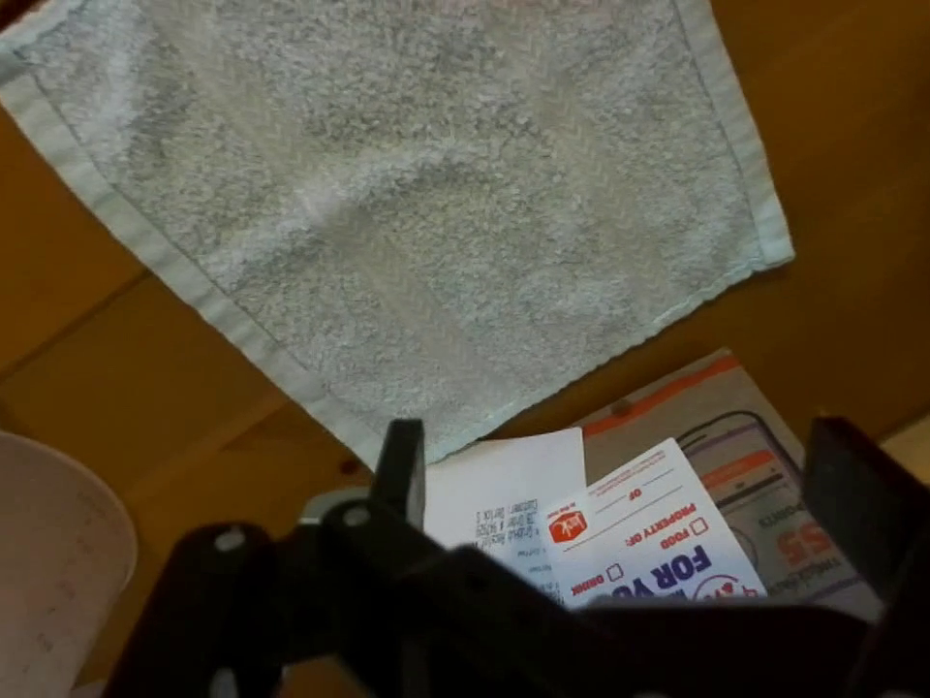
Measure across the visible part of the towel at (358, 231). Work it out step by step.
Actual size ≈ 28.2 cm
Opposite edges: (108, 231), (787, 231)
Size in the image = 787 - 108 = 679 px
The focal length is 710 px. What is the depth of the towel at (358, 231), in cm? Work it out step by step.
Distance from the camera = focal length × actual size / size in the image = 710 × 28.2 / 679 = 29.5 cm
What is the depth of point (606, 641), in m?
0.079
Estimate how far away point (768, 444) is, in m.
0.276
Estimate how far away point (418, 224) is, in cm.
28.8
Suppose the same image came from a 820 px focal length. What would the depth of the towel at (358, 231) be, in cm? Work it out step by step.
Distance from the camera = focal length × actual size / size in the image = 820 × 28.2 / 679 = 34.1 cm
